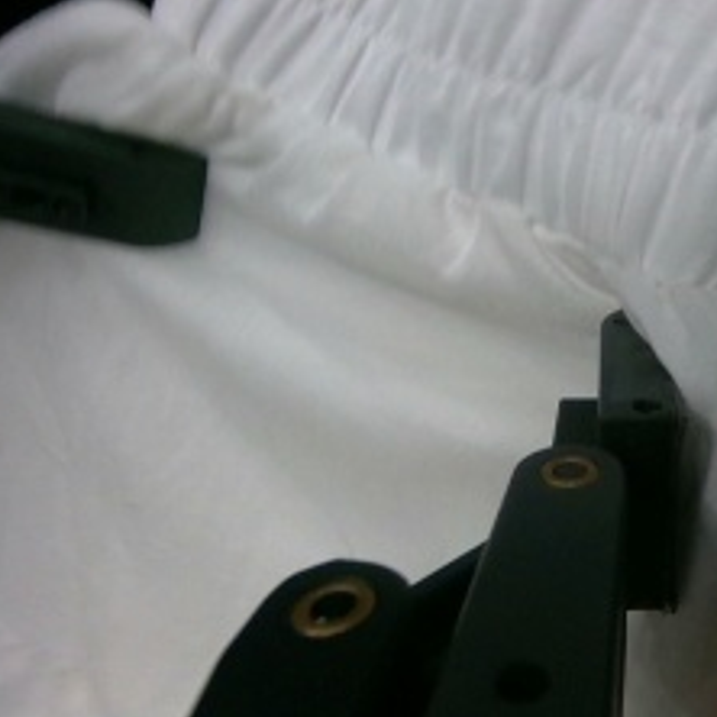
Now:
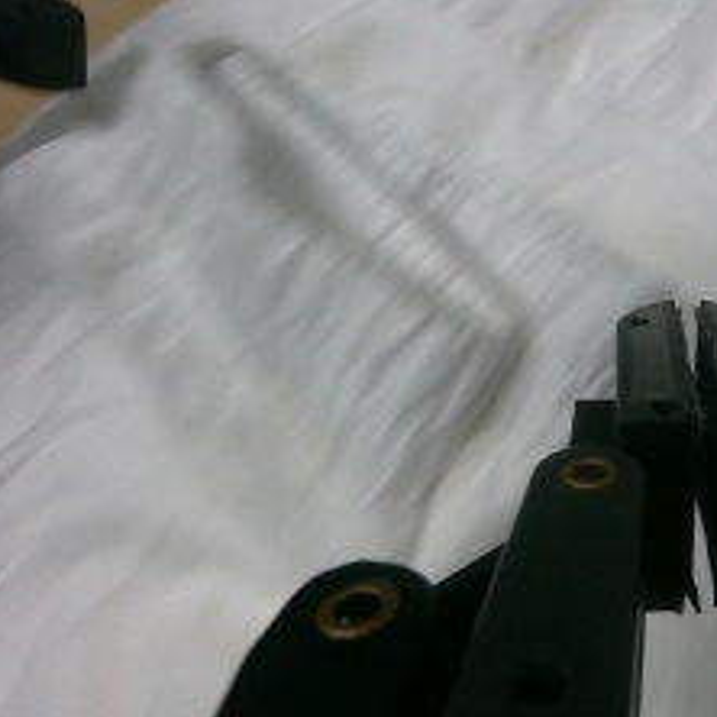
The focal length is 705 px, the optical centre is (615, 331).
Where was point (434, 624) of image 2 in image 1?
on the gripper
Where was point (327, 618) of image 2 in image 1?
on the gripper
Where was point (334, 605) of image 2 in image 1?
on the gripper
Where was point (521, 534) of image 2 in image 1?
on the gripper
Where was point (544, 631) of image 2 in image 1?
on the gripper
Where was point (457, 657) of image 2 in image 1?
on the gripper
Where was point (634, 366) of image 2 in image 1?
on the gripper
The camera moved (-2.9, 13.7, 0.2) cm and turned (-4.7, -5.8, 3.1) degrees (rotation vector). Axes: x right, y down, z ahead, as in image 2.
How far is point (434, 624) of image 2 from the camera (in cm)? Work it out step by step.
Same point in image 1: it moves with the camera, so can't triangulate
Estimated depth ≈ 5.8 cm
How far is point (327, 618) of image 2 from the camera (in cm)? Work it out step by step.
Same point in image 1: it moves with the camera, so can't triangulate
Estimated depth ≈ 5.5 cm
